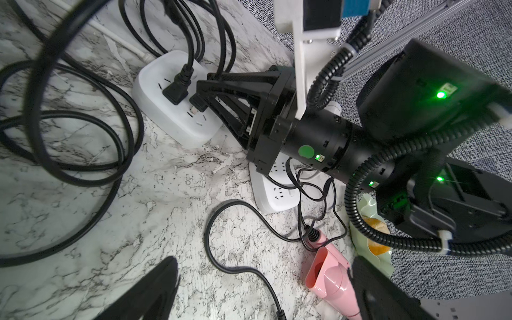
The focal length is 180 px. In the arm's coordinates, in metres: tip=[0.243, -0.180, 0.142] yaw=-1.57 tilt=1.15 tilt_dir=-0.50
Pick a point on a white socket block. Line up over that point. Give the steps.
White socket block: at (191, 128)
Where the gripper would land: (164, 261)
Error right in the picture ≈ -0.013 m, ignoring height (the point only appears right of the landing spot because of the viewpoint)
Error up in the picture ≈ 0.126 m
Picture right, in the arm's axes = (cos(yaw), sin(yaw)) = (cos(-1.57), sin(-1.57)) = (0.001, -1.000)
Picture up, in the arm's axes = (-sin(yaw), cos(yaw)) = (1.000, 0.001)
Move = error right * picture right + error up * picture up = -0.013 * (0.001, -1.000) + 0.126 * (1.000, 0.001) = (0.126, 0.013) m
New position = tip + move = (0.243, -0.180) + (0.126, 0.013) = (0.369, -0.167) m
Length of the move = sqrt(0.126^2 + 0.013^2) = 0.127 m
Lined up before moving (within 0.02 m)? 0.127 >= 0.02, so no
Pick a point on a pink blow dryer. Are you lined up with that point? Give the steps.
Pink blow dryer: at (328, 281)
Where the gripper would land: (164, 261)
Error right in the picture ≈ 0.251 m
Error up in the picture ≈ -0.029 m
Picture right, in the arm's axes = (cos(yaw), sin(yaw)) = (cos(-1.57), sin(-1.57)) = (0.001, -1.000)
Picture up, in the arm's axes = (-sin(yaw), cos(yaw)) = (1.000, 0.001)
Move = error right * picture right + error up * picture up = 0.251 * (0.001, -1.000) + (-0.029) * (1.000, 0.001) = (-0.029, -0.251) m
New position = tip + move = (0.243, -0.180) + (-0.029, -0.251) = (0.214, -0.431) m
Length of the move = sqrt((-0.029)^2 + (-0.251)^2) = 0.253 m
Lined up (within 0.02 m)? 0.253 >= 0.02, so no
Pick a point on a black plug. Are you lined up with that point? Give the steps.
Black plug: at (175, 92)
Where the gripper would land: (164, 261)
Error right in the picture ≈ -0.040 m, ignoring height (the point only appears right of the landing spot because of the viewpoint)
Error up in the picture ≈ 0.149 m
Picture right, in the arm's axes = (cos(yaw), sin(yaw)) = (cos(-1.57), sin(-1.57)) = (0.001, -1.000)
Picture up, in the arm's axes = (-sin(yaw), cos(yaw)) = (1.000, 0.001)
Move = error right * picture right + error up * picture up = -0.040 * (0.001, -1.000) + 0.149 * (1.000, 0.001) = (0.149, 0.040) m
New position = tip + move = (0.243, -0.180) + (0.149, 0.040) = (0.392, -0.140) m
Length of the move = sqrt(0.149^2 + 0.040^2) = 0.154 m
Lined up (within 0.02 m)? 0.154 >= 0.02, so no
